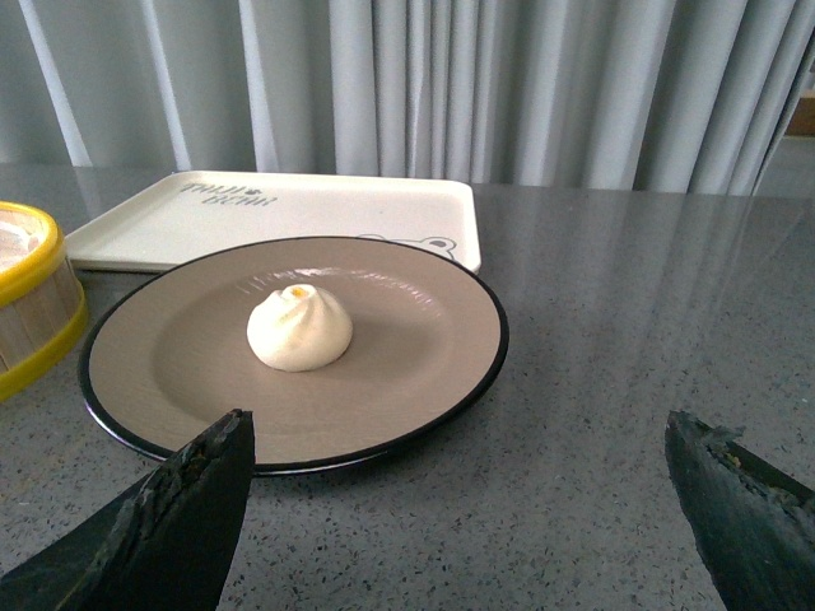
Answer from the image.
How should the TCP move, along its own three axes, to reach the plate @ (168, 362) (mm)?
138 to the left, 91 down and 148 forward
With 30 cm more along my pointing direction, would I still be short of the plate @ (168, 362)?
No.
